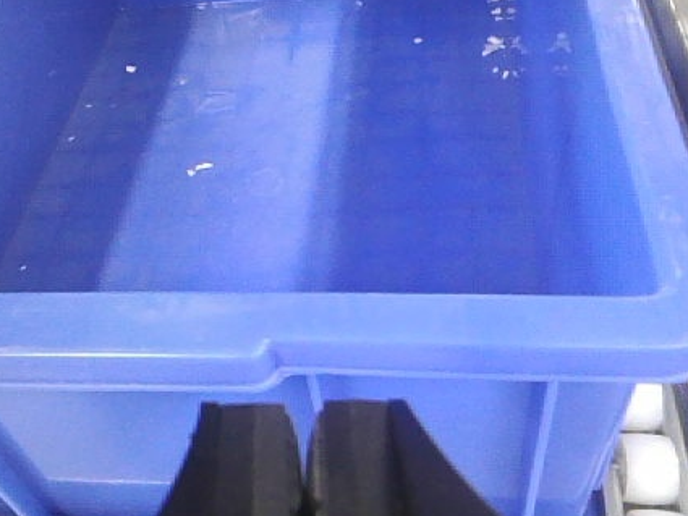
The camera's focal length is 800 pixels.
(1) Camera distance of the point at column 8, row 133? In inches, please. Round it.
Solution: 19
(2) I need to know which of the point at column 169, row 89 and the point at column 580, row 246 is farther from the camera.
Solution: point at column 169, row 89
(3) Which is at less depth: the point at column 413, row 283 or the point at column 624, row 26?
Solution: point at column 624, row 26
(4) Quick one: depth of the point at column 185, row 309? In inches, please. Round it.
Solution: 9
